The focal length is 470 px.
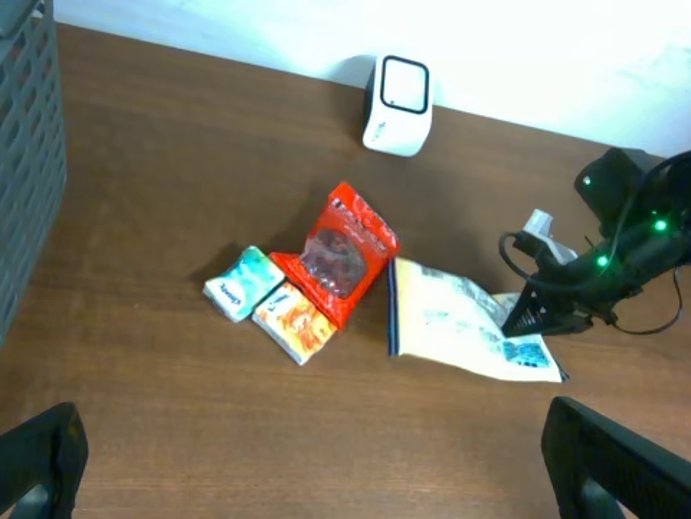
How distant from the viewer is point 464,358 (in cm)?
53.5

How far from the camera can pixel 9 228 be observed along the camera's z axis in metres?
0.338

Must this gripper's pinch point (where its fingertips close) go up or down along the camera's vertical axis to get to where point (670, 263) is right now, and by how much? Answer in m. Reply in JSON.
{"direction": "up", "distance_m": 0.030}

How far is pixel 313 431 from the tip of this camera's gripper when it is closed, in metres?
0.390

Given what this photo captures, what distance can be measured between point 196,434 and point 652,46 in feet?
2.715

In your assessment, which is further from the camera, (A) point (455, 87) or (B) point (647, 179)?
(A) point (455, 87)

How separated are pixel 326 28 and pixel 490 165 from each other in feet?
1.075

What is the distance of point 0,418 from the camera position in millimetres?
379

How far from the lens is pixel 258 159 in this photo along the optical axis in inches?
24.18

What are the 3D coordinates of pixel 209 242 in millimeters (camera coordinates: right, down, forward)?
(-157, -19, 528)

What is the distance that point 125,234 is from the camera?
0.501 metres

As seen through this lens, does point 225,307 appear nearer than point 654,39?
Yes

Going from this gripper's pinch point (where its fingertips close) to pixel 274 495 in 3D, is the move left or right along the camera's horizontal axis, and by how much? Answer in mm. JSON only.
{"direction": "left", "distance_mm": 59}

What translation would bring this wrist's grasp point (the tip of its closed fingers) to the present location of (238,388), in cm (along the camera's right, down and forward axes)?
(-10.0, 9.4, 36.2)

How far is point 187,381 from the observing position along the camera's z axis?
445 millimetres

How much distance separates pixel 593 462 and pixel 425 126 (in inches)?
24.57

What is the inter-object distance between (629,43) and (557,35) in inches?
4.55

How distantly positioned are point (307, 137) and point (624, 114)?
572 mm

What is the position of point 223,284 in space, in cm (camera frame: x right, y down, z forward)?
(-12.6, 2.6, 47.6)

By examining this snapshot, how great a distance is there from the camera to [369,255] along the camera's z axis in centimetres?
55.3

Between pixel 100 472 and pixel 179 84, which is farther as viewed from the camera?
pixel 179 84

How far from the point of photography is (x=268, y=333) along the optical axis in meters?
0.493

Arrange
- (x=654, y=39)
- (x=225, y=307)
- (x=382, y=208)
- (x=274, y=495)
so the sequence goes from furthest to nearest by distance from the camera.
(x=654, y=39) > (x=382, y=208) > (x=225, y=307) > (x=274, y=495)

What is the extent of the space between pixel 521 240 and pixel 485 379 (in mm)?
170

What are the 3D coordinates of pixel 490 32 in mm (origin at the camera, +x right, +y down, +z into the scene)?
(210, -331, 692)

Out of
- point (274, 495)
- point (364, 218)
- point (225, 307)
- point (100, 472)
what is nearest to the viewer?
point (100, 472)

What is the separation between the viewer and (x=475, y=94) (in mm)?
787
